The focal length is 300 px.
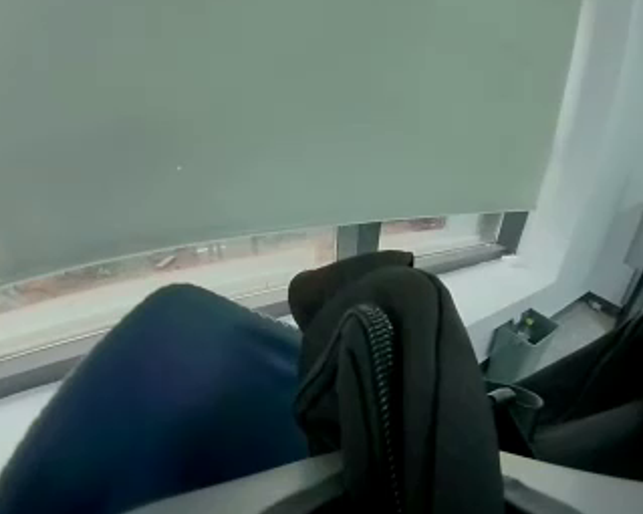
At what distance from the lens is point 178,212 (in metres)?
0.539

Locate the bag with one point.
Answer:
(400,388)

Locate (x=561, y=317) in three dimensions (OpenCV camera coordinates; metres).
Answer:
(1.359, 0.328, 1.365)

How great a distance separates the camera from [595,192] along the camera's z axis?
3.102 ft

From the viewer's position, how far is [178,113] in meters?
0.476

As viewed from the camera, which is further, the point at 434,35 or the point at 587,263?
the point at 587,263

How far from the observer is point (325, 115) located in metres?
0.585

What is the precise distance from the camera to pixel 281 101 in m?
0.539

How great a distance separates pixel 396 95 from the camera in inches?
24.60

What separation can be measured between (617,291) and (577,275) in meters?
0.546

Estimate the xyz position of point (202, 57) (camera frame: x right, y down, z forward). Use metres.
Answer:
(-0.200, -0.315, 0.454)

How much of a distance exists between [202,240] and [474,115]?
744 millimetres

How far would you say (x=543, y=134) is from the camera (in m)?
0.913

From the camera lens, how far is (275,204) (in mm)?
617

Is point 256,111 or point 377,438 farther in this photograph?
point 256,111

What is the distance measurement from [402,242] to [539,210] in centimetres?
63.5

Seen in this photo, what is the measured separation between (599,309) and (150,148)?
7.551ft
